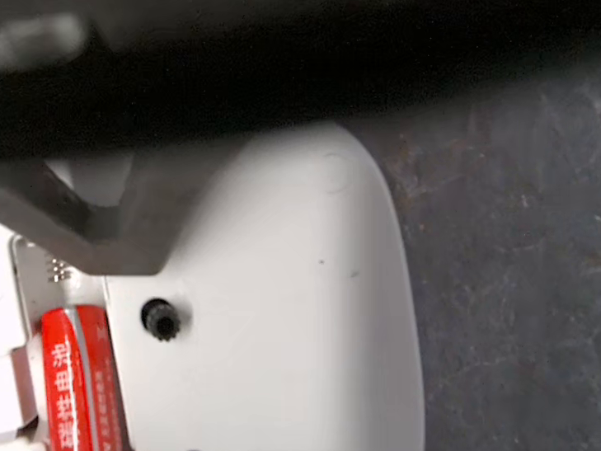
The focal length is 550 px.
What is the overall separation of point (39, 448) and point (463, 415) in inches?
4.54

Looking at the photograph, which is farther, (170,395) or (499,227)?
(499,227)

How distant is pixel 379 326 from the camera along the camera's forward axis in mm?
126

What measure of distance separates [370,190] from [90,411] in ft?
0.233

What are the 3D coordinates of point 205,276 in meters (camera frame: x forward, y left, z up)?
(0.114, 0.020, -0.010)

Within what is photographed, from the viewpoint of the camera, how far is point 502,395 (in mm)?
174

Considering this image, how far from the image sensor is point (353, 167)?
0.123 meters

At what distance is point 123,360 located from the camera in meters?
0.109

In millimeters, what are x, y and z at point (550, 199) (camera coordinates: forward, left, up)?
(176, -61, 6)

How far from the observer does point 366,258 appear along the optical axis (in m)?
0.124

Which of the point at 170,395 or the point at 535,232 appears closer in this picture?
the point at 170,395

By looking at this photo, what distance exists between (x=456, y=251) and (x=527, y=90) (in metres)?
0.043

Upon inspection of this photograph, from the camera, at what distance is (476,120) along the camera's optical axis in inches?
6.64

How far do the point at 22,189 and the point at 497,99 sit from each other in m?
0.135

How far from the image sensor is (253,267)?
116 mm

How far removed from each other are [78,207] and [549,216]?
136 millimetres

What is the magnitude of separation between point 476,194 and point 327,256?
0.064 metres

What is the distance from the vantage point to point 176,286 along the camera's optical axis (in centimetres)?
11.2

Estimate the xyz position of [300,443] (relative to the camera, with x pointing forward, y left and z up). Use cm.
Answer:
(11.9, 0.1, -4.2)

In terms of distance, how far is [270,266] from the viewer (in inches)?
4.61
